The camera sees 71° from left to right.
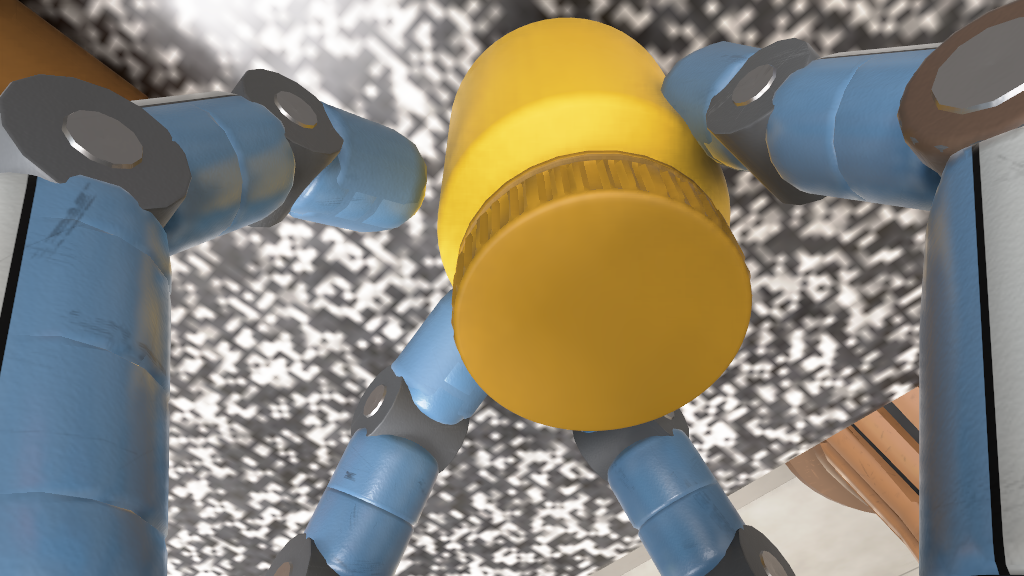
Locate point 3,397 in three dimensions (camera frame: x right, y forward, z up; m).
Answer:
(-0.042, 0.059, -0.009)

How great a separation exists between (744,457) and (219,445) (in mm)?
221

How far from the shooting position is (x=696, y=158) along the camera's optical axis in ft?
0.436

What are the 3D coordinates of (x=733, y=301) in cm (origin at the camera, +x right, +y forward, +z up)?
(3.7, 12.0, -0.2)

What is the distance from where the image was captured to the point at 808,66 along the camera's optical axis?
0.108 meters

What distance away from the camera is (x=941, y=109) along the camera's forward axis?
0.081m

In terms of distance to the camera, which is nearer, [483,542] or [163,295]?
[163,295]

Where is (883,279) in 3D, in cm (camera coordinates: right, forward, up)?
(13.0, 25.2, 0.3)

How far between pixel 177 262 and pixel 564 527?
0.200 meters

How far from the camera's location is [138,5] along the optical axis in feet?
0.673

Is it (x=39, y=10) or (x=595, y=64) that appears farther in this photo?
(x=39, y=10)

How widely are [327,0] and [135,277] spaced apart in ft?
0.498

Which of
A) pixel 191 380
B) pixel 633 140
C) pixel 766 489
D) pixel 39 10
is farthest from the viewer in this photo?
pixel 766 489

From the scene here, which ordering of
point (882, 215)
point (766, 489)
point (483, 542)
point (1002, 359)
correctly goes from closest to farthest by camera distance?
point (1002, 359), point (882, 215), point (483, 542), point (766, 489)

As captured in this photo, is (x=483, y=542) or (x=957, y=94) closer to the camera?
(x=957, y=94)

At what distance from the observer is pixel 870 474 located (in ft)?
3.383

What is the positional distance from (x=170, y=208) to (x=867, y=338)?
9.86 inches

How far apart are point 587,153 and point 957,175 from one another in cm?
5.8

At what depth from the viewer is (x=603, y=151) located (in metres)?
0.120

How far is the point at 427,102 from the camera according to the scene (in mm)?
219

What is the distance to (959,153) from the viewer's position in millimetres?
75

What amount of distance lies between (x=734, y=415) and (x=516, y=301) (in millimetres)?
198

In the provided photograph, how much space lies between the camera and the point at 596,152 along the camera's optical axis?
0.393ft
